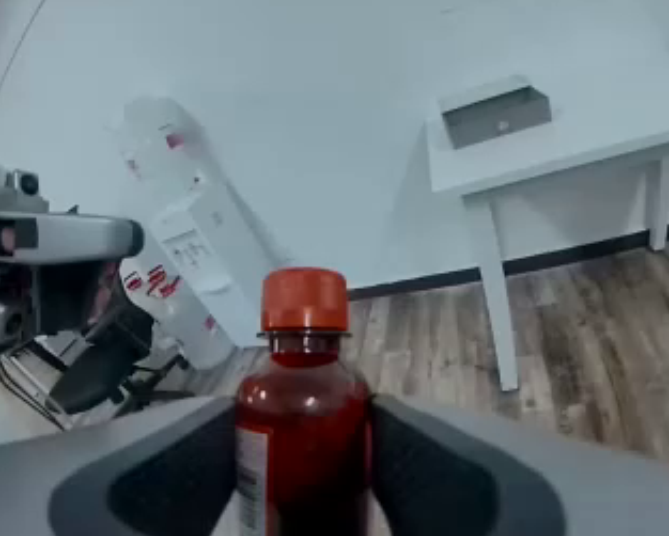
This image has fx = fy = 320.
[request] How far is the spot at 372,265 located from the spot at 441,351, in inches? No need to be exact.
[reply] I get 19 inches.
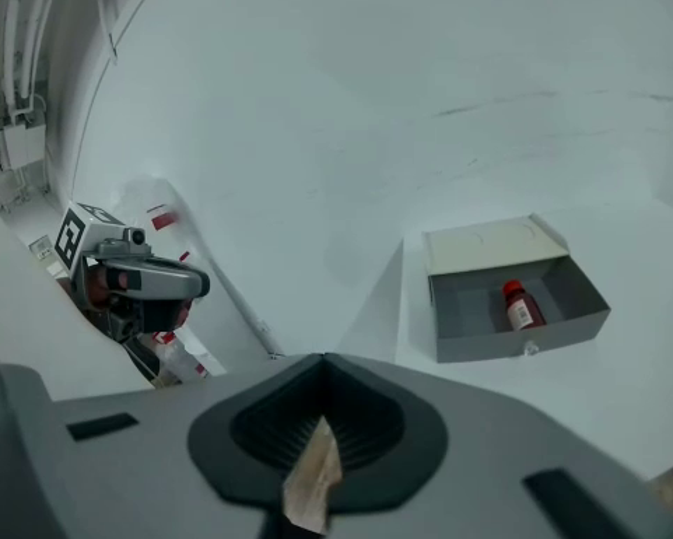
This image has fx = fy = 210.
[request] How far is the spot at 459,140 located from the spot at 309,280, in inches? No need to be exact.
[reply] I get 25 inches.
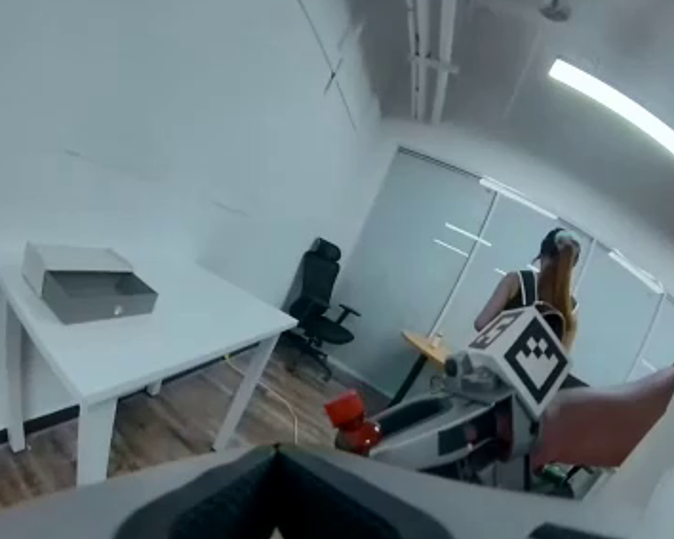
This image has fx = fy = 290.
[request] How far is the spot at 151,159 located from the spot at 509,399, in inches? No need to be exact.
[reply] I get 41 inches.
